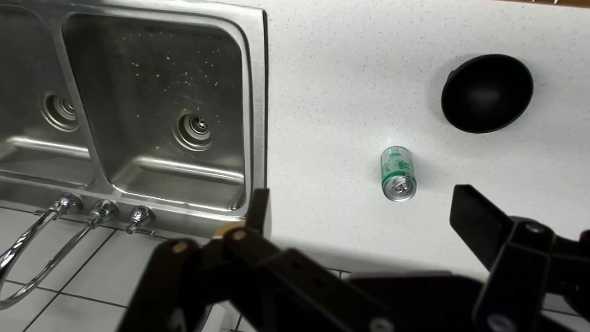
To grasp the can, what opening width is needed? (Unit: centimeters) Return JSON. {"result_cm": 5.4}
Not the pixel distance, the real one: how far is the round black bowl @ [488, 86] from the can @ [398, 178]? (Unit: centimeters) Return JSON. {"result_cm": 20.2}
